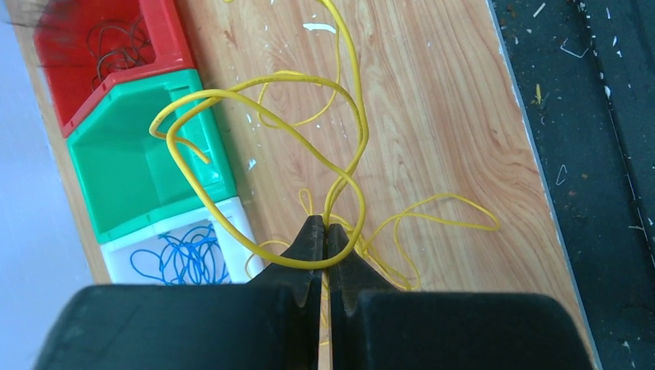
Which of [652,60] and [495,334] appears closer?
[495,334]

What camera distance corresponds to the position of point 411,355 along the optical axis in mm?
31

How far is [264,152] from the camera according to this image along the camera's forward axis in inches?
12.77

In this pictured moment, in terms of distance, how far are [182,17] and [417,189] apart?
0.28 m

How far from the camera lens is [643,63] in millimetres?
169

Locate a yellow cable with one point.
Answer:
[347, 108]

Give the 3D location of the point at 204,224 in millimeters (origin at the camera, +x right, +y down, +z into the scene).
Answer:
(-129, 41, 374)

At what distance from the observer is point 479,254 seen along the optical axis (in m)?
0.23

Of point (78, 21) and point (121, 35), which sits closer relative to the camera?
point (78, 21)

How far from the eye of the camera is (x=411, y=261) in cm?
26.0

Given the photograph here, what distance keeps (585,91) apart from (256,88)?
240 mm

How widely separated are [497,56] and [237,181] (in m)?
0.25

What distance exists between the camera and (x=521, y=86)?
215mm

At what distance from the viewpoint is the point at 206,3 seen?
33.2 centimetres

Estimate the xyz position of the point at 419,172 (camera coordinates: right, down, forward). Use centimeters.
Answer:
(6.3, -0.9, 24.4)

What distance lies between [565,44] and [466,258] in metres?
0.14

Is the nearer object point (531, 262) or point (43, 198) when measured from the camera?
point (531, 262)

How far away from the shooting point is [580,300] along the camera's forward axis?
0.695 ft
